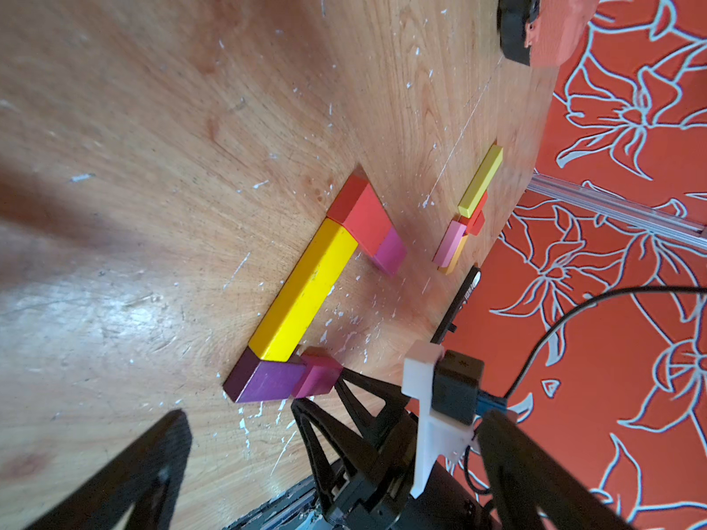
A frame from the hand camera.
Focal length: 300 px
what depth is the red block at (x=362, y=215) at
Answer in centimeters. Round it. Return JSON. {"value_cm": 19}
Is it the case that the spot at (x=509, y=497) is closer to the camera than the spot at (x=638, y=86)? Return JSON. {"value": true}
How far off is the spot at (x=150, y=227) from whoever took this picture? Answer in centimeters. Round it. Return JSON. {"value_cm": 10}
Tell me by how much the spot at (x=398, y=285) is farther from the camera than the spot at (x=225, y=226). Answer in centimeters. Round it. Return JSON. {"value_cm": 22}
